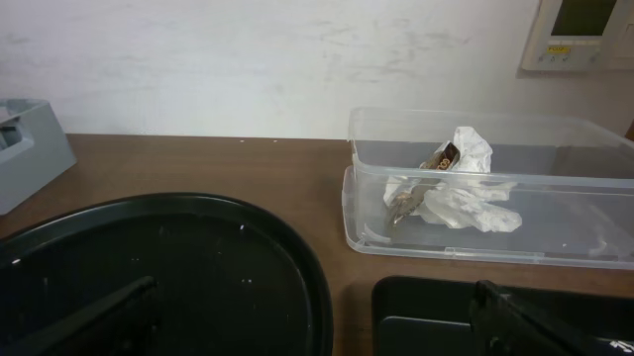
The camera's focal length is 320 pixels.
1. I want to know the distance between the gripper fingertips and the shallow black tray at [232, 265]. Roughly is fine.
approx. 26 centimetres
